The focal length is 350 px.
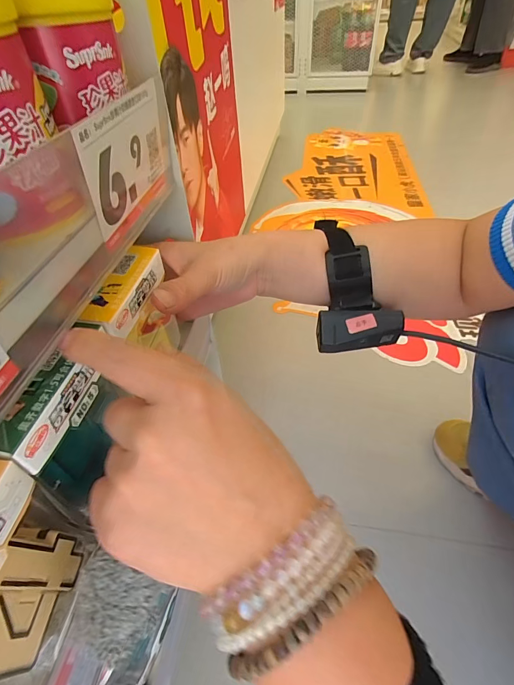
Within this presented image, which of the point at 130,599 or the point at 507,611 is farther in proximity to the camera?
the point at 507,611

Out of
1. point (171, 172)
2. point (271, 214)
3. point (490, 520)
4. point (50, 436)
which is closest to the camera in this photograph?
point (50, 436)

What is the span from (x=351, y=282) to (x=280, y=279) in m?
0.059

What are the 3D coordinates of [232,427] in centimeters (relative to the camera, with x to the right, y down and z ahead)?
(-1.0, 3.3, 13.7)

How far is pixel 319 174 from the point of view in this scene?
1479mm

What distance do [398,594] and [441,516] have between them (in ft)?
0.427

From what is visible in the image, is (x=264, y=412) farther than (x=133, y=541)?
Yes

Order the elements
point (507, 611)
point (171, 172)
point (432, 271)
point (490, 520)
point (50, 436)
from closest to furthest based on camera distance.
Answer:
point (50, 436), point (171, 172), point (432, 271), point (507, 611), point (490, 520)

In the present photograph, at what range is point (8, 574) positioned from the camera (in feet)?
0.477

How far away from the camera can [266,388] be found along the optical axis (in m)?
0.701

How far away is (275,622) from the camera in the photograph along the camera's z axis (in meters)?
0.115

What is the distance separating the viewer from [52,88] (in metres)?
0.168

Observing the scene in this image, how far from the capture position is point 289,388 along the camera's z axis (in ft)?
2.314

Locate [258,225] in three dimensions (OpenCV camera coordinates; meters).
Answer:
(0.006, -0.391, 1.173)

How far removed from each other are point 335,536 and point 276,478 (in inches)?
1.25

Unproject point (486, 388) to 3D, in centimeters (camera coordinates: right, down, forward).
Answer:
(21.5, 4.3, 32.8)

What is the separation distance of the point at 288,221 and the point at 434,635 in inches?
42.86

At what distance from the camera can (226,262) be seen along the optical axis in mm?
257

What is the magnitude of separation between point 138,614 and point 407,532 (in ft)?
1.622

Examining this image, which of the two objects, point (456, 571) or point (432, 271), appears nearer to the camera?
point (432, 271)

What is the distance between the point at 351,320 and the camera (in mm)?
289

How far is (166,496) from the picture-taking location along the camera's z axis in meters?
0.125
